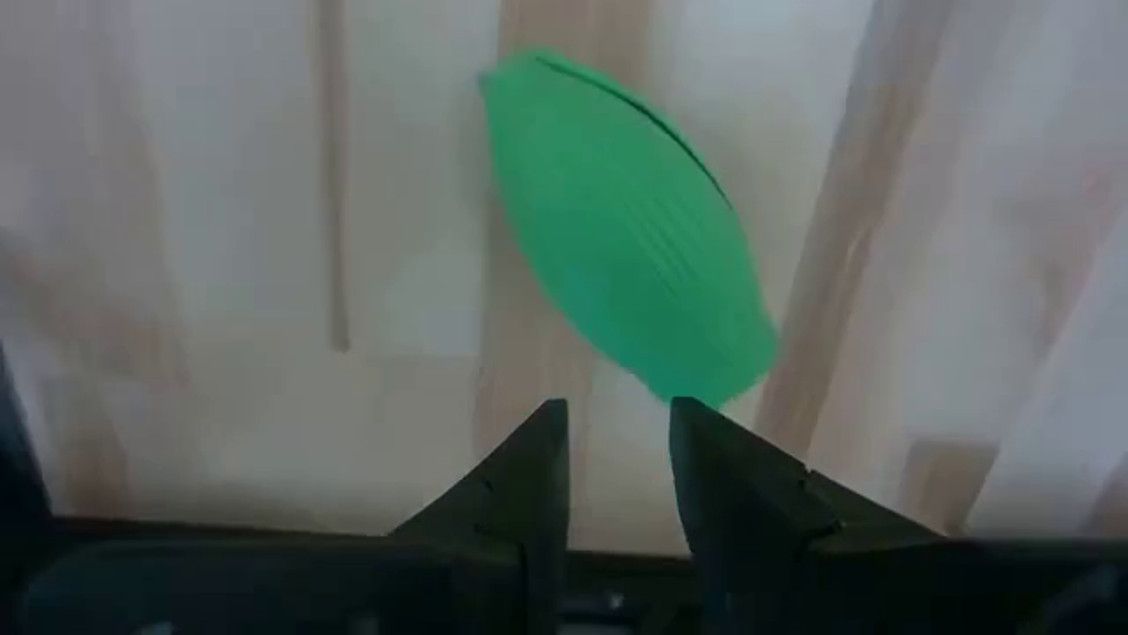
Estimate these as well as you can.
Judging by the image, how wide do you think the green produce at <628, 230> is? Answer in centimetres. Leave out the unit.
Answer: 4.5
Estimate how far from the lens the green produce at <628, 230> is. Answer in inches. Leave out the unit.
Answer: 4.7
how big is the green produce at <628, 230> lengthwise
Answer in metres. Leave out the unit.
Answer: 0.089
